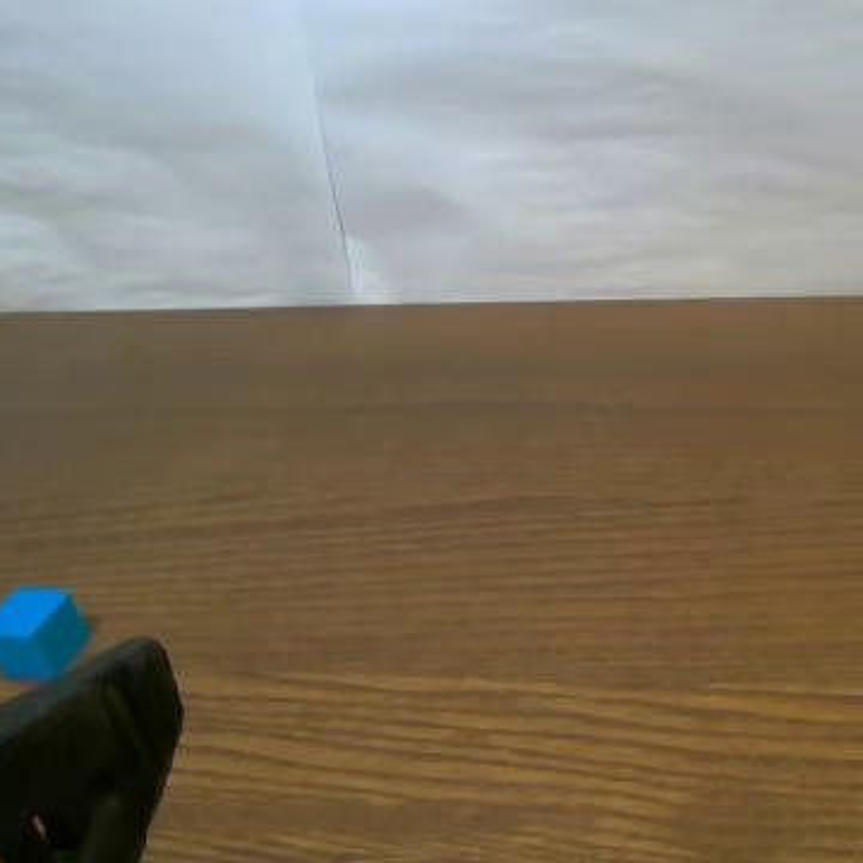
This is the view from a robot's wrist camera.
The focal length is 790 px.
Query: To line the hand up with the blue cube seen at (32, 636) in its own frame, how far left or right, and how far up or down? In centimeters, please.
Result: Move the gripper 21.6 centimeters to the left and 14.8 centimeters down.
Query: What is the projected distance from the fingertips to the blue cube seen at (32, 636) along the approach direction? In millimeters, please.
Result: Approx. 165 millimeters.
